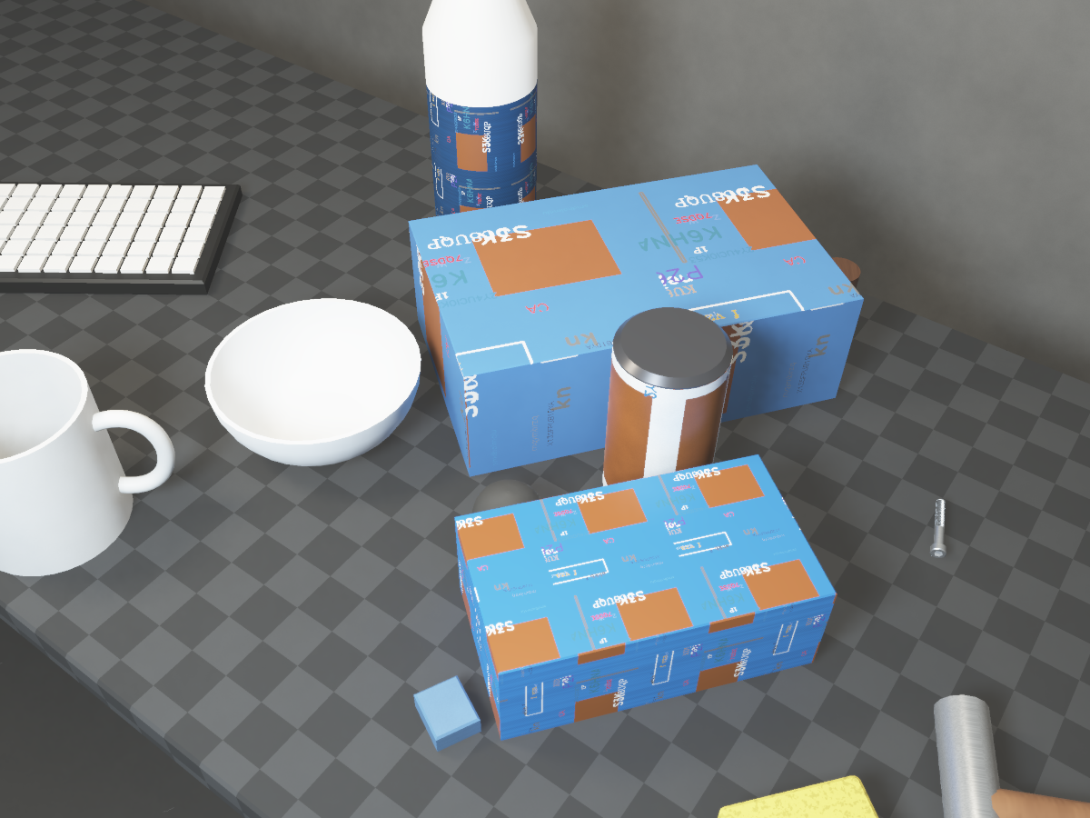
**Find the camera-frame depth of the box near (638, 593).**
533 mm

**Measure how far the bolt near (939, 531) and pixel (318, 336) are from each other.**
419 mm

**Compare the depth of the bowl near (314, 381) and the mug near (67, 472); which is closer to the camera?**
The mug

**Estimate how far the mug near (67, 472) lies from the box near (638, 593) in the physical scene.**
316 mm

